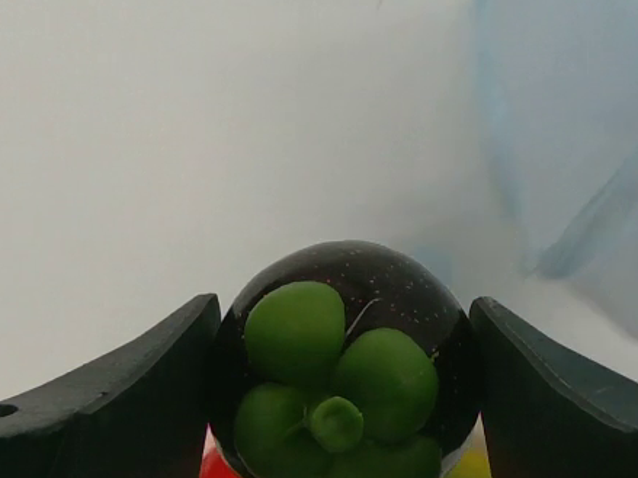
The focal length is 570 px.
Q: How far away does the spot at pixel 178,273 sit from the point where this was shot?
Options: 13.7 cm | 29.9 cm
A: 29.9 cm
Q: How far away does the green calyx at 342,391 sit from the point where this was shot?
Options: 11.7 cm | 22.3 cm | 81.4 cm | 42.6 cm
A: 11.7 cm
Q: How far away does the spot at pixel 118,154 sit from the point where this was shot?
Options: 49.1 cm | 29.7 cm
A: 29.7 cm
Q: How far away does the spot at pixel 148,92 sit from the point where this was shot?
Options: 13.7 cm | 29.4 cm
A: 29.4 cm
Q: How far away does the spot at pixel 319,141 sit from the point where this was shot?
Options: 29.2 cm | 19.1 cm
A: 29.2 cm
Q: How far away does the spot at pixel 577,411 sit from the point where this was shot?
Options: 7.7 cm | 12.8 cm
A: 7.7 cm
